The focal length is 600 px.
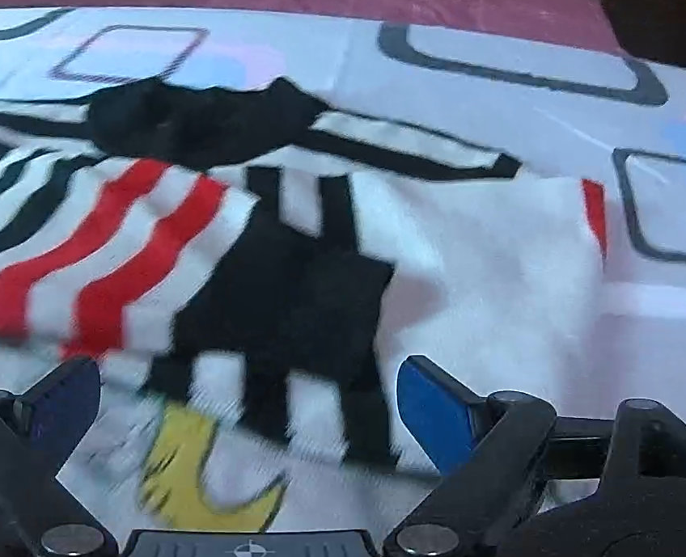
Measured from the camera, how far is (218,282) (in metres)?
0.23

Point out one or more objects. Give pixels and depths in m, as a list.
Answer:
- shirt (292, 293): 0.234 m

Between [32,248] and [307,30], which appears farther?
[307,30]

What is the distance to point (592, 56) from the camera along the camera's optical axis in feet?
1.51

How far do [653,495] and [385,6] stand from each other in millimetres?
1189

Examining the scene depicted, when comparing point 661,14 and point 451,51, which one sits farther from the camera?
point 661,14

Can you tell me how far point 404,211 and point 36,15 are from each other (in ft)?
1.45

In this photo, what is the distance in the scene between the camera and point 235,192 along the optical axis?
268mm

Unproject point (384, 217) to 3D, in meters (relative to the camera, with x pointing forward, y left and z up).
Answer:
(0.274, -0.019, 0.028)

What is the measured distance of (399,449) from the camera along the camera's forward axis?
19.2cm

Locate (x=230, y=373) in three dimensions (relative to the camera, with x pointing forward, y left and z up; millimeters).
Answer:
(208, 39, -34)

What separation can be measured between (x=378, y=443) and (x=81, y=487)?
98 mm

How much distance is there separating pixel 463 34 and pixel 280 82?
7.77 inches

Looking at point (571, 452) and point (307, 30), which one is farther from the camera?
point (307, 30)

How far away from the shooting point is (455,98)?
380mm

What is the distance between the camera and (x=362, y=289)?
0.787 ft

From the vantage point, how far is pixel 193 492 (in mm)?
177

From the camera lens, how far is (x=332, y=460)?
18.9 cm
